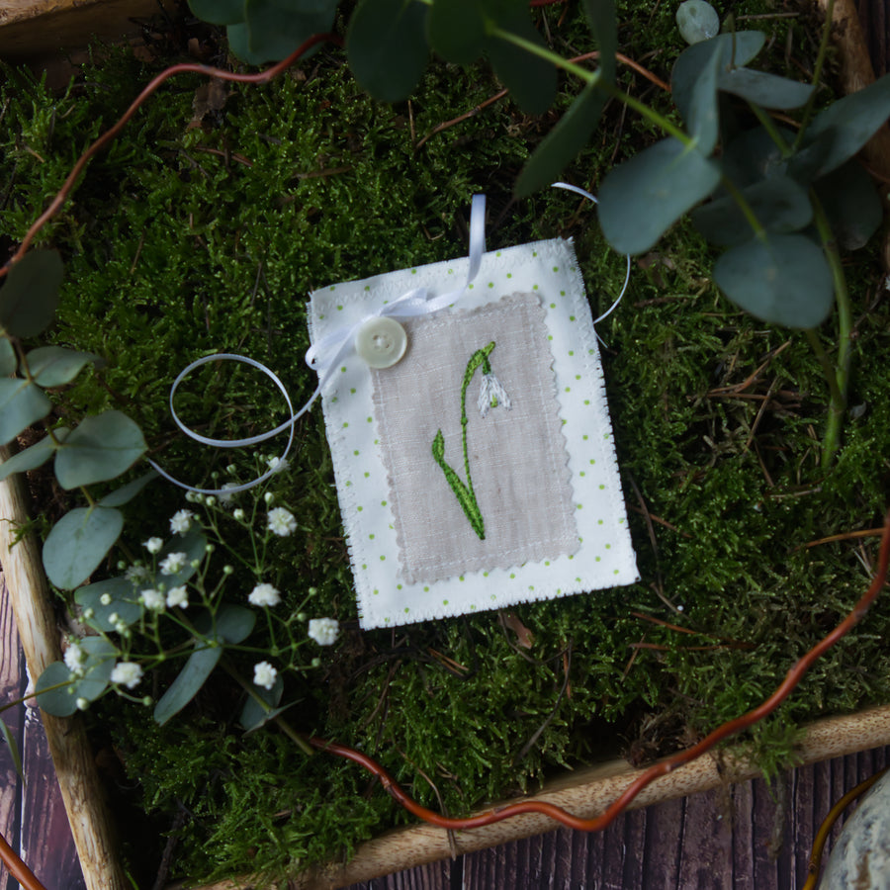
Could you check which is nearer to the camera, the fabric sachet at (475,441) or the eucalyptus leaf at (778,280)? Tell me briefly.

The eucalyptus leaf, by the look of it.

How much jaw opening does the fabric sachet at (475,441) require? No need to be exact. Tell me briefly.

I'd say 3 in.

Is the eucalyptus leaf at (778,280)'s width bigger than 2 in?

no

